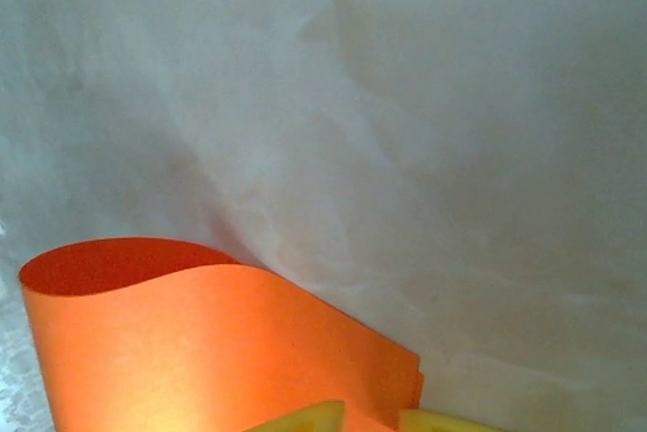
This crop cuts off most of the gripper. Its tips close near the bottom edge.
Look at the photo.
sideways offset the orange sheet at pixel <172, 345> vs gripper left 4.0cm
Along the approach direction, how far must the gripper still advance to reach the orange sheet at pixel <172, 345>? 1.0cm
